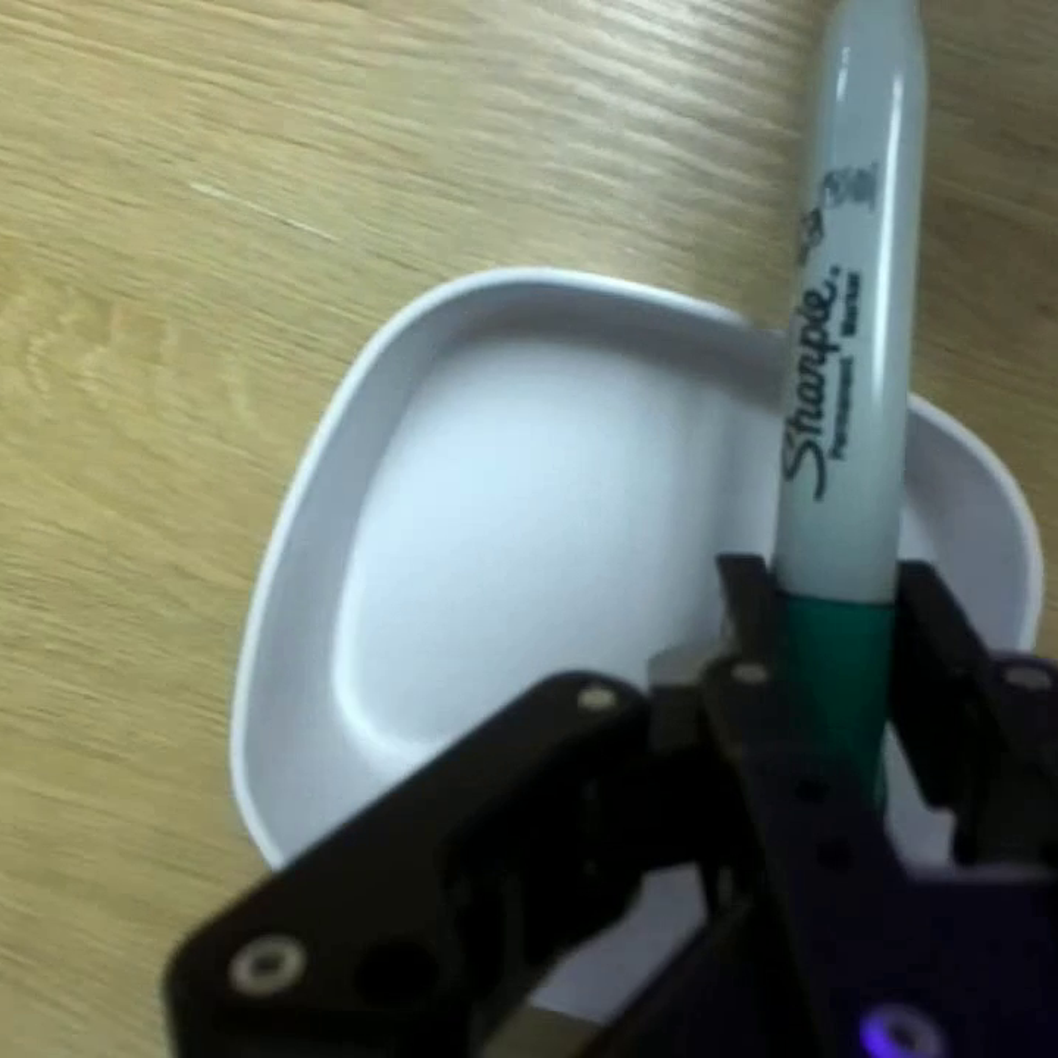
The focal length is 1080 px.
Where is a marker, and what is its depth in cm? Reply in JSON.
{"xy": [858, 222], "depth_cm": 15.4}
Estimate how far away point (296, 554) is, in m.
0.27
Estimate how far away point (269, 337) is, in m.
0.30
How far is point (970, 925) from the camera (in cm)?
9.0
